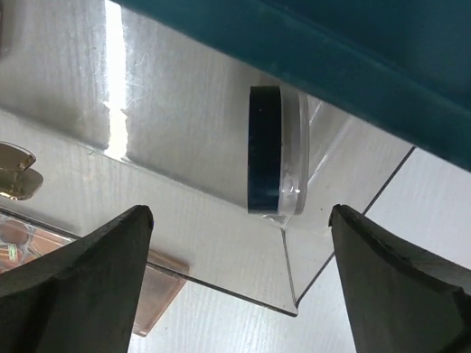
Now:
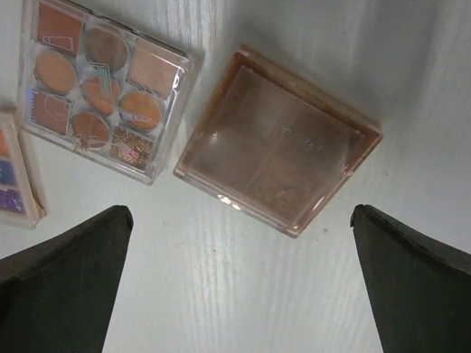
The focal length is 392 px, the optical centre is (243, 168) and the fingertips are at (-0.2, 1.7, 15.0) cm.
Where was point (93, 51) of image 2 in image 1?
[4, 237]
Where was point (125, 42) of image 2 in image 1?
[27, 233]
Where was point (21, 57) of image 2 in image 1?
out of view
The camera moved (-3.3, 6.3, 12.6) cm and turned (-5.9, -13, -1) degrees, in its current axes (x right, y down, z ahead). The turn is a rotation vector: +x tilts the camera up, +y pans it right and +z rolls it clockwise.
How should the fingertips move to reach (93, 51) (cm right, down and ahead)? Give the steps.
In image 1: (4, 237)
Lens distortion: small
Corrected for the turn = (4, 237) rotated by (5.9, 13, 1) degrees = (114, 188)
Disparity in y = 188 − 51 = 137 px
Pixels from centre = 188 − 168 = 20 px
Depth = (focal length × move down − pixels from centre × move ahead) ÷ disparity = (392 × 6.3 − 20 × 12.6) ÷ 137 = (2469.6 − 252) ÷ 137 = 2217.6 ÷ 137 = 16.2 cm
Right of the camera = (x − centre x) × depth ÷ focal length = (93 − 243) × 16.2 ÷ 392 = -6.2 cm
Down from the camera = (y − centre y) × depth ÷ focal length = (51 − 168) × 16.2 ÷ 392 = -4.8 cm
From the fingertips = (right, down, depth) − fingertips = (-6.2, -4.8, 16.2) − (-0.2, 1.7, 15.0) = (-6.0, -6.5, 1.2) cm
Between the fingers? no
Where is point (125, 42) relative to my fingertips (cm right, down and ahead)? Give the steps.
In image 1: (27, 233)
Lens distortion: small
Corrected for the turn = (27, 233) rotated by (5.9, 13, 1) degrees = (133, 185)
Disparity in y = 185 − 42 = 143 px
Pixels from centre = 185 − 168 = 17 px
Depth = (focal length × move down − pixels from centre × move ahead) ÷ disparity = (392 × 6.3 − 17 × 12.6) ÷ 143 = (2469.6 − 214.2) ÷ 143 = 2255.4 ÷ 143 = 15.8 cm
Right of the camera = (x − centre x) × depth ÷ focal length = (125 − 243) × 15.8 ÷ 392 = -4.8 cm
Down from the camera = (y − centre y) × depth ÷ focal length = (42 − 168) × 15.8 ÷ 392 = -5.1 cm
From the fingertips = (right, down, depth) − fingertips = (-4.8, -5.1, 15.8) − (-0.2, 1.7, 15.0) = (-4.6, -6.8, 0.8) cm
Between the fingers? no
